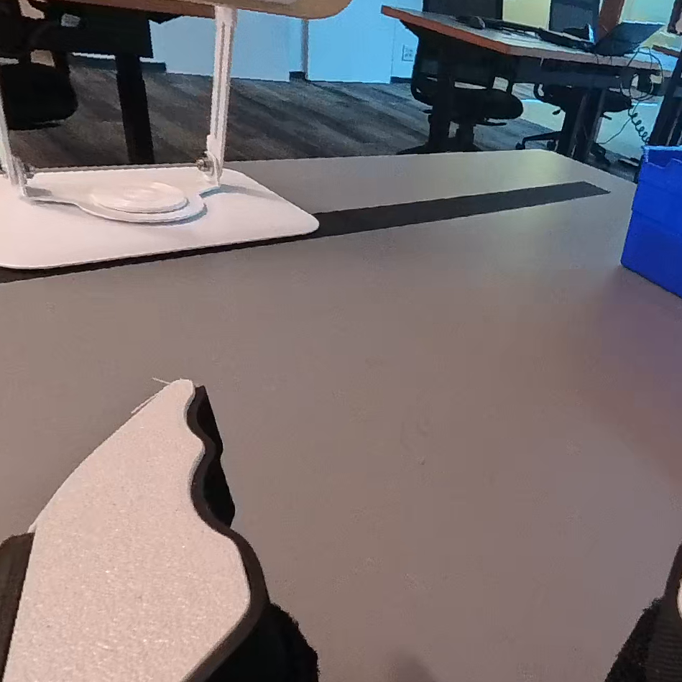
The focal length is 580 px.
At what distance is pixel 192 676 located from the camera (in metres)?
0.065

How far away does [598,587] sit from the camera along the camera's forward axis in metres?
0.204

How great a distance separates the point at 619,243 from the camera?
1.855 ft

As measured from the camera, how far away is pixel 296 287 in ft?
1.357

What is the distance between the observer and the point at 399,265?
46.3 centimetres

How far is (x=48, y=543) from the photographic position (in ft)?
0.290

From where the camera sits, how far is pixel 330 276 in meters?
0.432

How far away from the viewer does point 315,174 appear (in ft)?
2.104

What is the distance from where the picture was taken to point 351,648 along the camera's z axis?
0.608 ft
